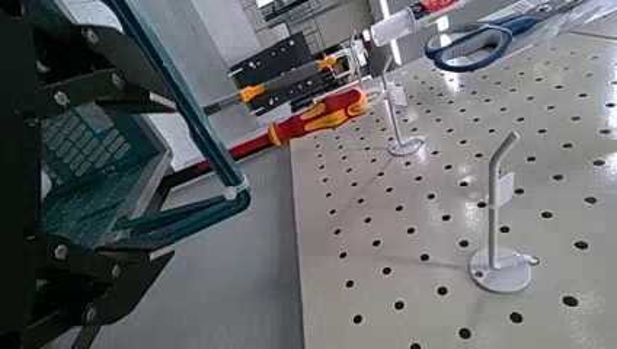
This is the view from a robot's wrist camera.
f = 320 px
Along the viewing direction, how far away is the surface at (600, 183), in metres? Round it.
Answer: 0.22
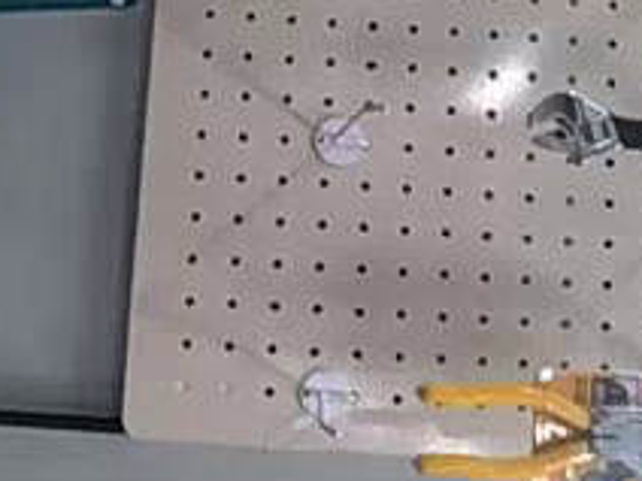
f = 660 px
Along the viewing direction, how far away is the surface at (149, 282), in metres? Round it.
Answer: 0.44
